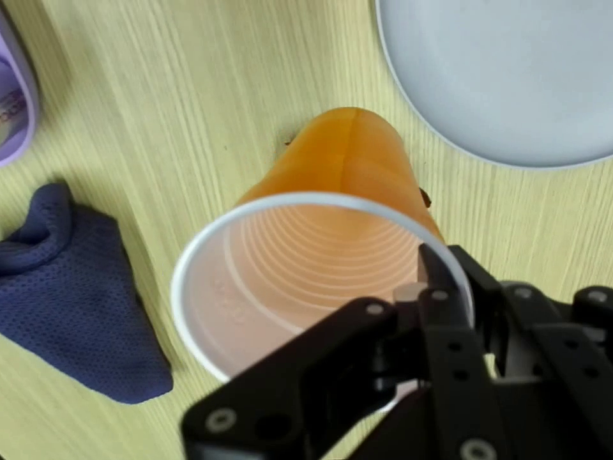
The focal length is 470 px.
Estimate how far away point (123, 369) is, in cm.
45.4
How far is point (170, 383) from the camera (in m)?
0.512
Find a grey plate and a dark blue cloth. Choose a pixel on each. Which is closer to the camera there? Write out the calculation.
Grey plate: pixel (575, 76), depth ≈ 32.9 cm
Dark blue cloth: pixel (71, 300), depth ≈ 38.8 cm
Compare the depths: 32.9 < 38.8
Answer: grey plate
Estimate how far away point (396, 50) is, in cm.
31.3
